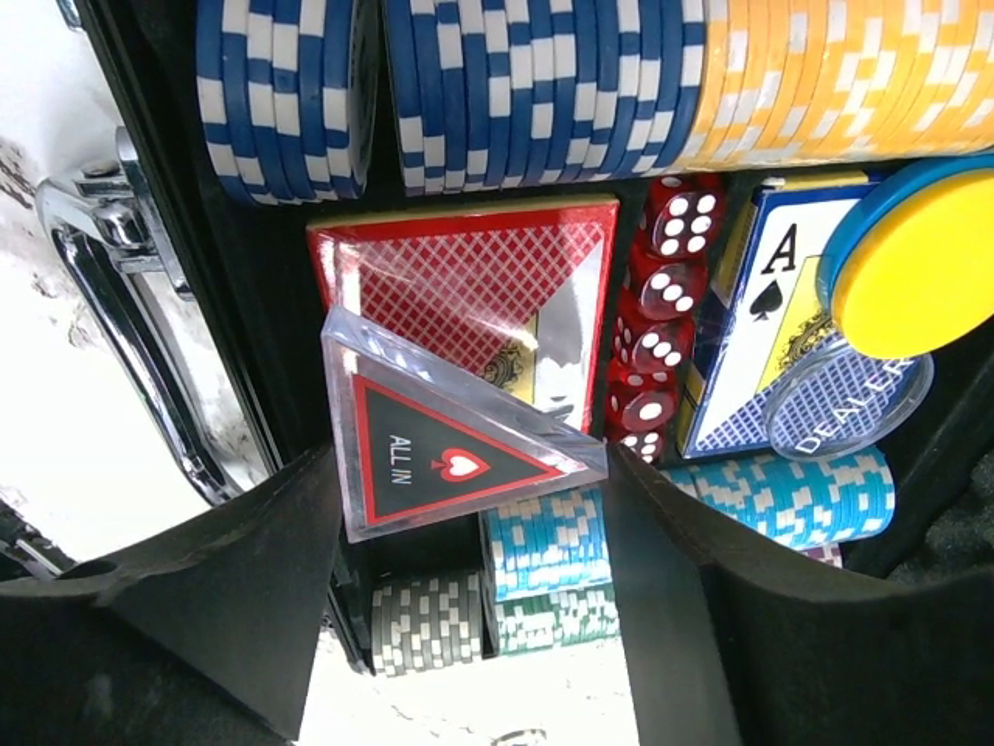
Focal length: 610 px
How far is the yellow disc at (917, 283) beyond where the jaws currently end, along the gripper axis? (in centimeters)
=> approximately 2.8 cm
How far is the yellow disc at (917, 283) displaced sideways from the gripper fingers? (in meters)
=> right: 0.105 m
